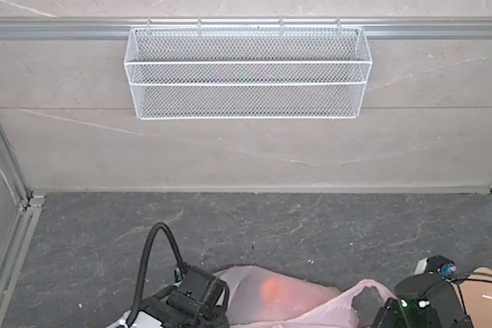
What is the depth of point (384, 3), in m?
0.918
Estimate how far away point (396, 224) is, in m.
1.176
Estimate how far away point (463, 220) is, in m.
1.188
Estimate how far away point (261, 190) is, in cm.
124.9
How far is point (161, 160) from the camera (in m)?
1.200
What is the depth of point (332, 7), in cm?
92.0
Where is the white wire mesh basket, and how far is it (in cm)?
(173, 80), 95.5 cm
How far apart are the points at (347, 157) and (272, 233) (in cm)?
26.3
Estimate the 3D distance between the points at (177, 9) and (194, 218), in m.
0.458
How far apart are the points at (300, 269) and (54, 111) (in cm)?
63.6
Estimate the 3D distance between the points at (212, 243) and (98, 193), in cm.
33.3
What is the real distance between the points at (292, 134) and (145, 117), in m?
0.349
